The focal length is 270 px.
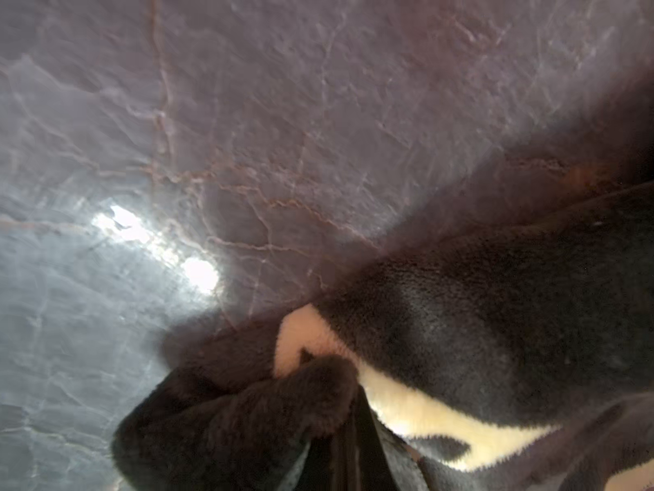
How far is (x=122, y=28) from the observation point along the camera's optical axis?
0.069 metres

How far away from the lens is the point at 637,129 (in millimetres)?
99

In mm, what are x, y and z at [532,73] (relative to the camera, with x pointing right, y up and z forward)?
(69, 54, 86)

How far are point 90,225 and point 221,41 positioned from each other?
2.41 inches

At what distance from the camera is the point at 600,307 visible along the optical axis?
0.248ft

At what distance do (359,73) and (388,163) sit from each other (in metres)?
0.027

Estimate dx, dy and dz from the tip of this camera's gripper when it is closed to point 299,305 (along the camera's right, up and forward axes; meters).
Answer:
(-0.017, 0.029, 0.010)

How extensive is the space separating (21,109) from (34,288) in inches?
1.88

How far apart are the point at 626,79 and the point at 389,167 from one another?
0.305 feet

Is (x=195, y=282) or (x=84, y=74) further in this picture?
(x=195, y=282)

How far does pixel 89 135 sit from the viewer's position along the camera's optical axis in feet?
0.250

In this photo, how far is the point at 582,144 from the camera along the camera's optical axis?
0.098 m

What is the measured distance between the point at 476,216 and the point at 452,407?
0.065m

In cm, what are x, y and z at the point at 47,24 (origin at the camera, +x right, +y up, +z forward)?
(-6.4, 4.8, 6.7)

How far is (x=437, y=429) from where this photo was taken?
0.312 feet

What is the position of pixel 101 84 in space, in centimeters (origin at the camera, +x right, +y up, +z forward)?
(-5.6, 3.8, 7.2)

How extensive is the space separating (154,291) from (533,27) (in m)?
0.145

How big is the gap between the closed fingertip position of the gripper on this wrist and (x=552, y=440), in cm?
7.9

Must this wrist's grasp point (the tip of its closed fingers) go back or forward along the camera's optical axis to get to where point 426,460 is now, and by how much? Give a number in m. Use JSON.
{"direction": "forward", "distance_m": 0.019}

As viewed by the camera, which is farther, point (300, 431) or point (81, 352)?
point (81, 352)

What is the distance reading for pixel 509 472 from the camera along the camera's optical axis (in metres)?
0.105

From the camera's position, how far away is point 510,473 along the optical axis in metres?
0.105

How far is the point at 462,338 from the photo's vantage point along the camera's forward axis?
0.086m

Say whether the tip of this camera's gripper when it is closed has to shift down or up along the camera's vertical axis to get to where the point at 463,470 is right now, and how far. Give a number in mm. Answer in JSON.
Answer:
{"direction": "down", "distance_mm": 33}
